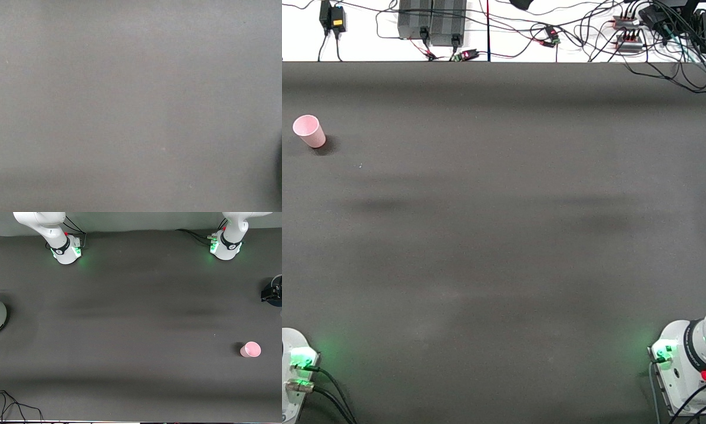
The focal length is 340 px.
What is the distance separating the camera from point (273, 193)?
62.0 centimetres

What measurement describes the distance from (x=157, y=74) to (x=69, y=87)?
0.153m

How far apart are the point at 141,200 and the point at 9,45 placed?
1.165 ft

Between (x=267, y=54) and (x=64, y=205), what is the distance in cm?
44.1

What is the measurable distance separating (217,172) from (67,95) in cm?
29.7

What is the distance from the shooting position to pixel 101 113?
585 millimetres

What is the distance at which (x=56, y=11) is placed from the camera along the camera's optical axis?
564 mm

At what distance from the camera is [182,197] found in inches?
23.99

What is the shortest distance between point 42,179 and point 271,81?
43.3cm

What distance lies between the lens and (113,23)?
572 mm

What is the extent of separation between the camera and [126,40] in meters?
0.576

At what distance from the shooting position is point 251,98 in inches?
23.66

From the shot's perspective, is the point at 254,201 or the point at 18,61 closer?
the point at 18,61

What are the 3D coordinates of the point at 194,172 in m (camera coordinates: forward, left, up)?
(0.606, -0.094, -0.118)

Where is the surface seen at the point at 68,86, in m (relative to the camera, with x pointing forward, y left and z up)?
(0.576, 0.124, 0.034)

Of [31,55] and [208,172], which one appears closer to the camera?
[31,55]

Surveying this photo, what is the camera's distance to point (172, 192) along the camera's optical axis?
0.607 metres

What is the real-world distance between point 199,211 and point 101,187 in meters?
0.183

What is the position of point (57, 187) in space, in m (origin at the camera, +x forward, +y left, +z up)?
(0.591, 0.150, -0.147)

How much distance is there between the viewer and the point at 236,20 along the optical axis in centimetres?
58.7
